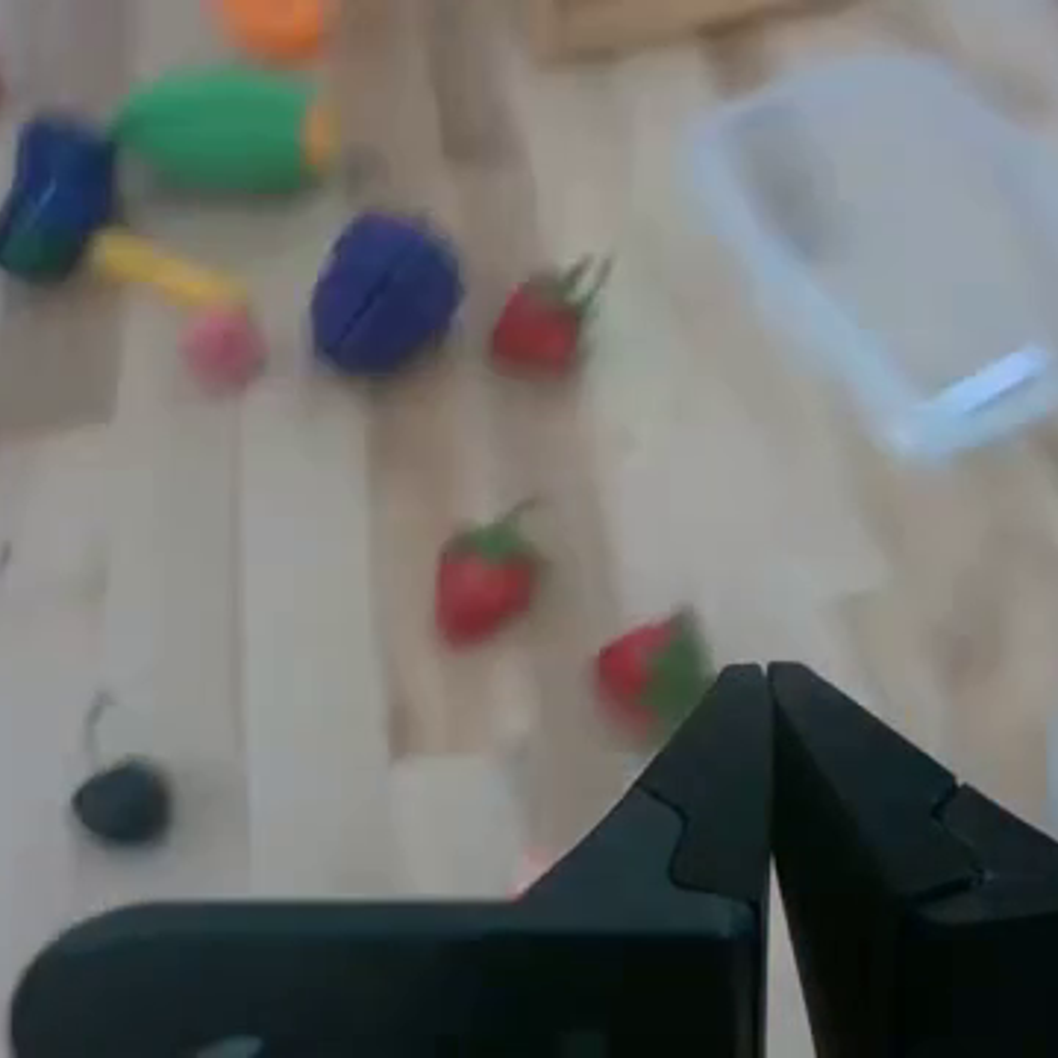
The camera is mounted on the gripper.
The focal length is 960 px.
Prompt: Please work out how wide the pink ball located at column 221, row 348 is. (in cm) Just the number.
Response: 2.8

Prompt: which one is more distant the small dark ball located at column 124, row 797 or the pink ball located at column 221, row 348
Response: pink ball

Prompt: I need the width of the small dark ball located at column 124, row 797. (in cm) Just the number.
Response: 2.5

